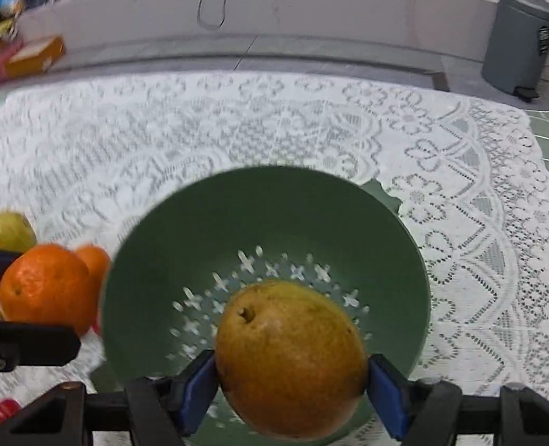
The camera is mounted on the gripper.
Give me the range from the camera to the orange at column 45, row 290. Use inches. Format: JSON
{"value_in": 5.4}
Depth reading at the point at column 255, row 171? Use inches. Format: JSON
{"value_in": 11.2}
i need the depth for the yellow-green pear at column 7, row 232
Use inches. Format: JSON
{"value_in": 12.2}
For this image, determine the depth of the brownish-yellow pear at column 291, row 359. Use inches. Format: JSON
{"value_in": 4.6}
